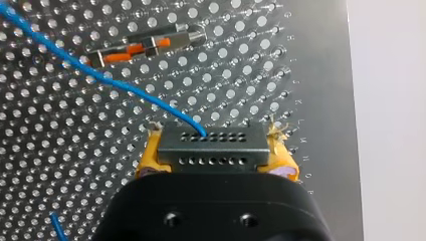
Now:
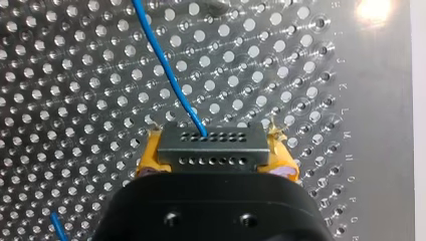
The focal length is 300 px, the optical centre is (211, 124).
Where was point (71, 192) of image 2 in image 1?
[77, 188]
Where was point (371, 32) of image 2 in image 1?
[319, 59]
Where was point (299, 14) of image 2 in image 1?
[262, 45]
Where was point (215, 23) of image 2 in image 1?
[195, 51]
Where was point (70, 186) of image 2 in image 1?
[76, 183]
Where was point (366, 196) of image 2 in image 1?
[321, 189]
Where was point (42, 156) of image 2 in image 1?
[52, 158]
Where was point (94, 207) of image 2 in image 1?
[98, 201]
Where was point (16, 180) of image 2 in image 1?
[29, 179]
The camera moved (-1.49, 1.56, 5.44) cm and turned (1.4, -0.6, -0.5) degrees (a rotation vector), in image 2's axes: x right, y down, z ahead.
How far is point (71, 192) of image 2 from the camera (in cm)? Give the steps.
In image 1: (77, 188)
Lens distortion: small
With the camera's turn undone = (77, 188) rotated by (-1.4, 0.6, 0.5) degrees = (79, 194)
Shift in x = 79 − 71 = 8 px, too small to triangulate
Estimated depth ≈ 30.7 cm
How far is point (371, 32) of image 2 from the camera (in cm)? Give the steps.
In image 1: (319, 59)
Lens distortion: small
With the camera's turn undone = (319, 59) rotated by (-1.4, 0.6, 0.5) degrees = (323, 67)
Shift in x = 323 − 371 = -48 px
Pixels from centre = 323 − 211 = 112 px
Depth = (focal length × move right − pixels from centre × move ahead) / shift = (300 × (-1.49) − 112 × 5.44) / (-48) = (-447 − 609.28) / (-48) = -1056.28 / (-48) = 22.0 cm
